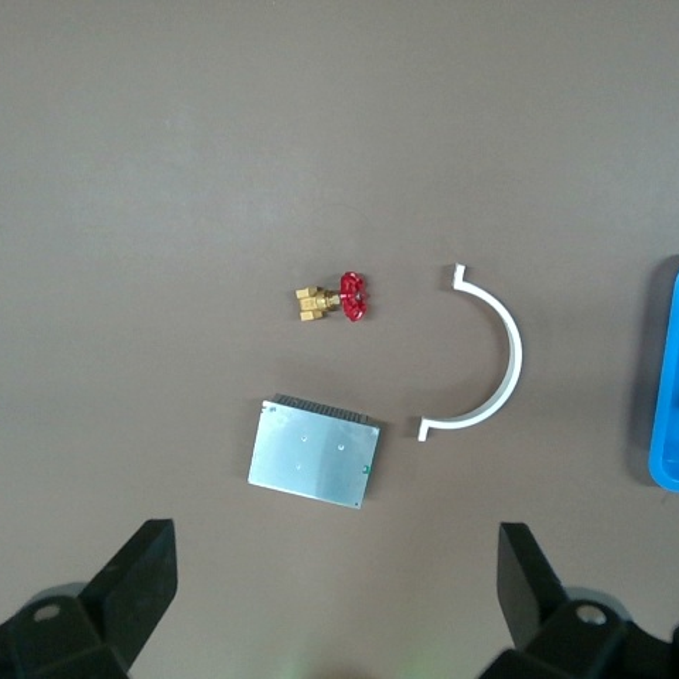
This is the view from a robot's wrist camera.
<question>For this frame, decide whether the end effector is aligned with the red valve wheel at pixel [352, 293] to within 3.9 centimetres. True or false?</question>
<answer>False</answer>
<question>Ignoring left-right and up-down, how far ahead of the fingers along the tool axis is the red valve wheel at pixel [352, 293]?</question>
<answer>Approximately 41.3 centimetres</answer>
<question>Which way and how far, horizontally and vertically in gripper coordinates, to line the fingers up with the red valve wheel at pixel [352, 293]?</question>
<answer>Left by 0.9 centimetres / up by 8.0 centimetres</answer>
